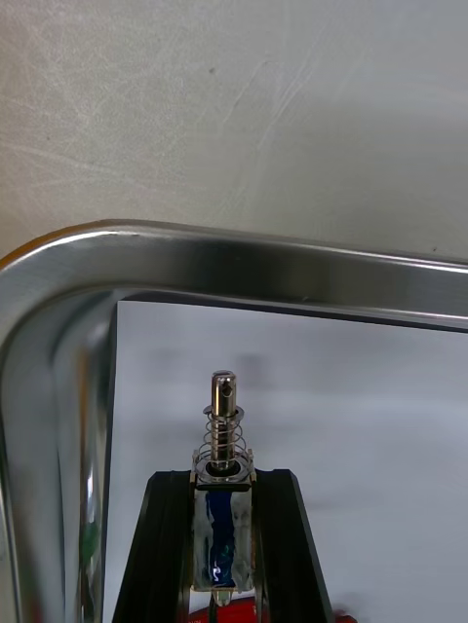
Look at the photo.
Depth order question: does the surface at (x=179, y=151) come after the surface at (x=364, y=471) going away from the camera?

Nope.

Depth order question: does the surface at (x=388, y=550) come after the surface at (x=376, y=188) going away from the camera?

Yep.

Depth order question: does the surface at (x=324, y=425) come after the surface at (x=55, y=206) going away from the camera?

Yep.

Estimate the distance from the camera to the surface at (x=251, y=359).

The camera sees the surface at (x=251, y=359) at a depth of 10.9 centimeters.

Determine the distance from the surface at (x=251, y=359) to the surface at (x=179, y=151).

From the surface at (x=251, y=359) to the surface at (x=179, y=151) it is 5.8 centimeters.

